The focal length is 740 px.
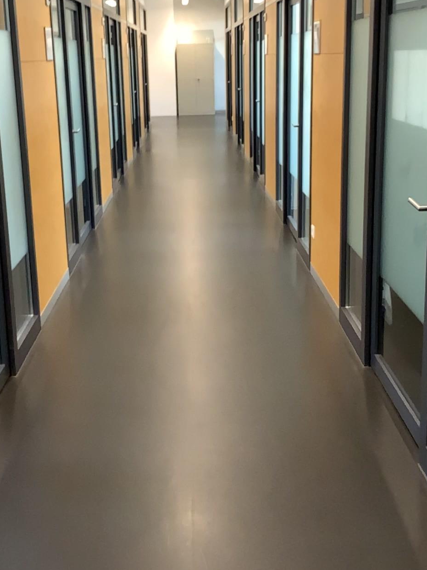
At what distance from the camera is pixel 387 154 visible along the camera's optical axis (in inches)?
130

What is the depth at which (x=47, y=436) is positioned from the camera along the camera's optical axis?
3.20 meters

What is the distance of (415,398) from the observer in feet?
10.1

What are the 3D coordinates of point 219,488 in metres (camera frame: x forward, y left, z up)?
(2.83, -0.02, -0.75)

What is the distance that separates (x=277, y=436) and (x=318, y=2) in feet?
8.90

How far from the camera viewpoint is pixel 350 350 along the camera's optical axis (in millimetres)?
4006

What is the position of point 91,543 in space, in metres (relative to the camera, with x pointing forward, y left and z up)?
(2.54, 0.41, -0.86)

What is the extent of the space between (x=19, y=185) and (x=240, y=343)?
149cm

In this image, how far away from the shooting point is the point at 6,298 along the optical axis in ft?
12.2

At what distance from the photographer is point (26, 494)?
2.79 m

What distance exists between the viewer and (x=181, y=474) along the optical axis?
2914 mm

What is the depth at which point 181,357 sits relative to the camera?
13.1 ft

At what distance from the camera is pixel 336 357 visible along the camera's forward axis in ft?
12.9

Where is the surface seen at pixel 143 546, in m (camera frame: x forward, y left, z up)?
(2.52, 0.23, -0.86)

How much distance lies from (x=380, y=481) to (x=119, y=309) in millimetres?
2300
